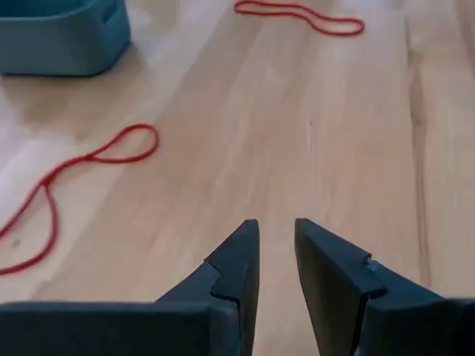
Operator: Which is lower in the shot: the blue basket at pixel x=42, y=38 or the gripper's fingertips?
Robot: the gripper's fingertips
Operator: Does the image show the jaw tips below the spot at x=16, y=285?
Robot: no
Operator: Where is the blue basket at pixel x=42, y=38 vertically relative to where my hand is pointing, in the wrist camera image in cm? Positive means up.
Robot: +7.8
